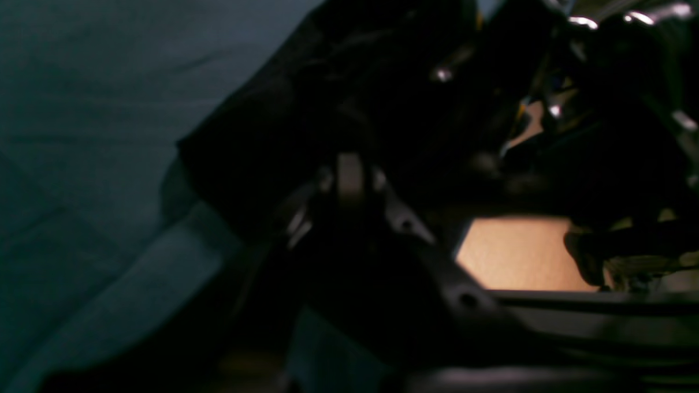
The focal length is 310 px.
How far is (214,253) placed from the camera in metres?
0.171

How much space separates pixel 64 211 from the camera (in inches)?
5.81

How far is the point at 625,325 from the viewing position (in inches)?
7.86

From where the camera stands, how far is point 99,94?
165 millimetres

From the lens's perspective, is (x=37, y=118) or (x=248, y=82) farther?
(x=248, y=82)

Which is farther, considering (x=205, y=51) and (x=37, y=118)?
(x=205, y=51)

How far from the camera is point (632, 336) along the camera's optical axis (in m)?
0.192

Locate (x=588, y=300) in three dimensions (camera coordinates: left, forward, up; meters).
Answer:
(-0.178, 0.230, -0.078)

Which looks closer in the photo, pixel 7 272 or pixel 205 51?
pixel 7 272

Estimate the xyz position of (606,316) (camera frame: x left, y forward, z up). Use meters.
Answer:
(-0.177, 0.212, -0.083)

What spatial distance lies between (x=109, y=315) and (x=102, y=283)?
15mm

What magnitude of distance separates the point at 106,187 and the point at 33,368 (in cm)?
8.4

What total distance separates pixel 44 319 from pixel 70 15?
0.508 feet

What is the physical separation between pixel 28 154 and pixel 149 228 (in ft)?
0.205

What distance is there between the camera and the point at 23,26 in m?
0.156

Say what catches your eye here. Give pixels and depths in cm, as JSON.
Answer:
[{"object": "fabric", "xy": [263, 131], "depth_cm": 16.1}]

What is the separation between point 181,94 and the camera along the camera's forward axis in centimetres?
18.4

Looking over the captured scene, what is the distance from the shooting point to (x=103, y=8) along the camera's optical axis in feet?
0.573
